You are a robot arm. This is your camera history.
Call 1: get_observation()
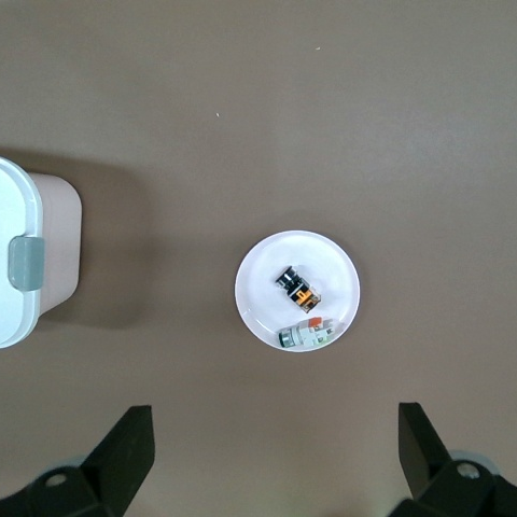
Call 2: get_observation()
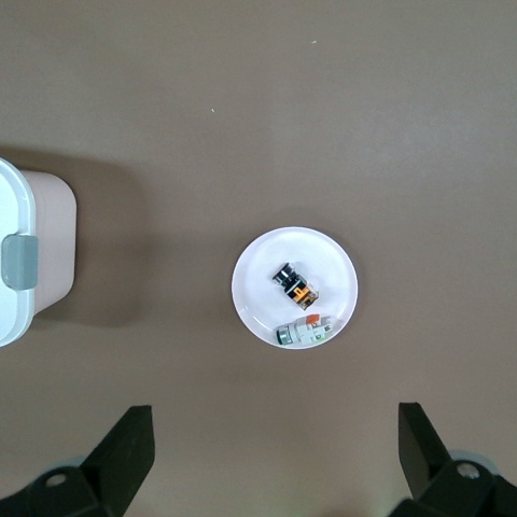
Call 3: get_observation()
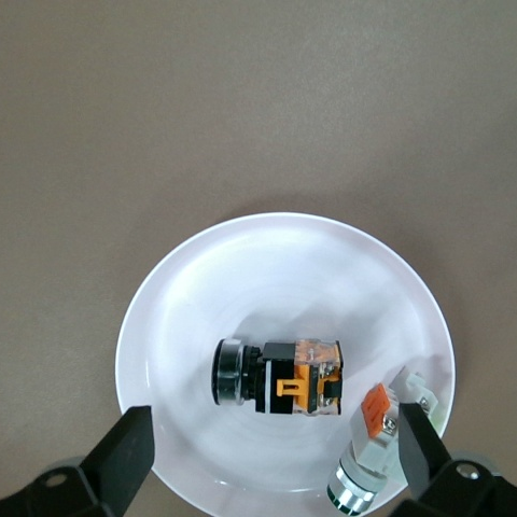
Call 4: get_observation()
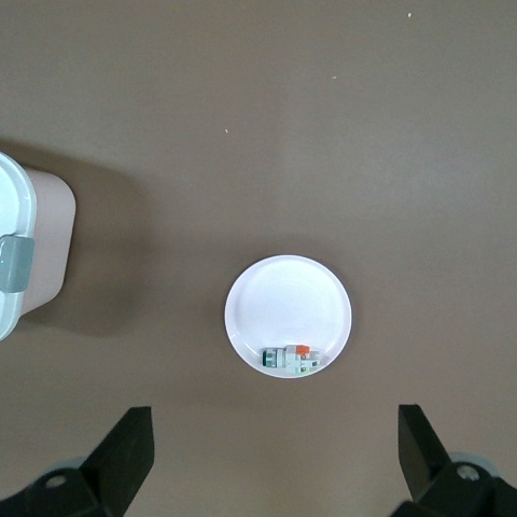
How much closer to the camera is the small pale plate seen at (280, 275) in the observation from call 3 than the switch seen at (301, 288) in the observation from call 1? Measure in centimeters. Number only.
36.7

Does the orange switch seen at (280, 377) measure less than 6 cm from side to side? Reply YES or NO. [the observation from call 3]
YES

